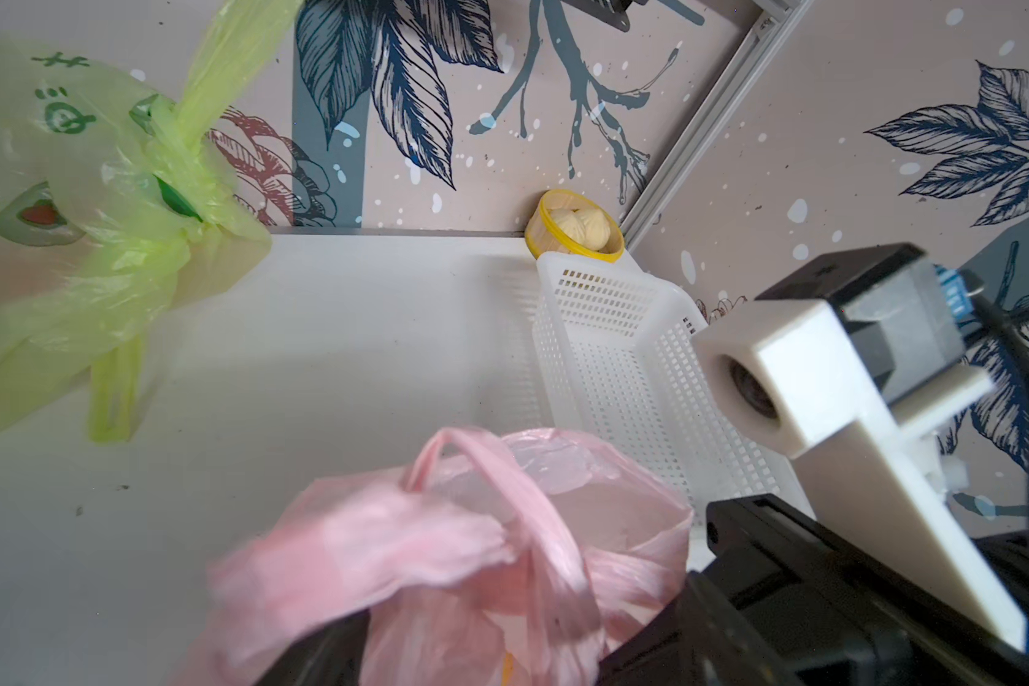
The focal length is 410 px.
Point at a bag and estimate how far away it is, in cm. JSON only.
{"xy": [92, 226], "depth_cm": 23.3}
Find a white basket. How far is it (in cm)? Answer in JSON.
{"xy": [616, 326], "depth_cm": 62.4}
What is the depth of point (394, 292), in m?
0.518
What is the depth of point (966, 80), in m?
0.511
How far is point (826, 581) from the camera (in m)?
0.111
